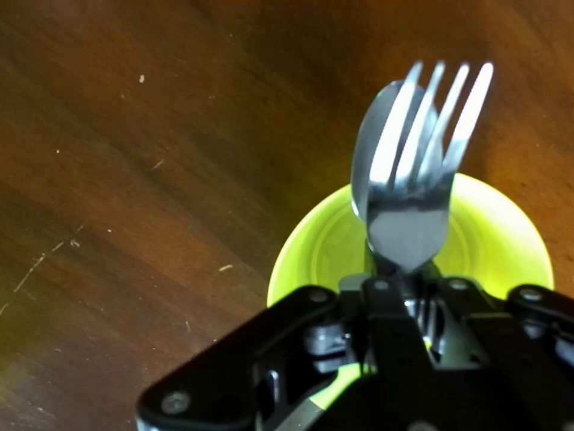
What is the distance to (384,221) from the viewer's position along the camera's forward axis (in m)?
0.155

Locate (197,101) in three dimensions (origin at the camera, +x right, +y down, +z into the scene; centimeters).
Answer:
(-4.1, -5.3, 20.7)

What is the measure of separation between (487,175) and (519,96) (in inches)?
1.54

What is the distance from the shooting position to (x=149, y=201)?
22.1 cm

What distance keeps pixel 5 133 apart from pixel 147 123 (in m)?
0.067

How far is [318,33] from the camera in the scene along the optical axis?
19.7cm

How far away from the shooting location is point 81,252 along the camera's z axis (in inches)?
9.05

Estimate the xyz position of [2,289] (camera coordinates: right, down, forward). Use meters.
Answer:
(-0.147, 0.038, 0.237)

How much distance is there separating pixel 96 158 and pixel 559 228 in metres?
0.231

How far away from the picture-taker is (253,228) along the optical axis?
223 millimetres

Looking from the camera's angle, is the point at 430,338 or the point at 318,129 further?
the point at 318,129

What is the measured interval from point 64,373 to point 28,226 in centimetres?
8.5

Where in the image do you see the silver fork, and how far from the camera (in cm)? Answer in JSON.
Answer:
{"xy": [409, 230], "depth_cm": 15.3}

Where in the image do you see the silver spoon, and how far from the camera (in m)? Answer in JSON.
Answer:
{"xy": [367, 144], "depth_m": 0.163}

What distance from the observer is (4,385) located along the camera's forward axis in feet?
0.828

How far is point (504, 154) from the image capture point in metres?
0.206

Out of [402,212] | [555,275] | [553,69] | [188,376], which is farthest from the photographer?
[555,275]

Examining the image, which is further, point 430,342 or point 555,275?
point 555,275

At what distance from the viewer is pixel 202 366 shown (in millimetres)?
95
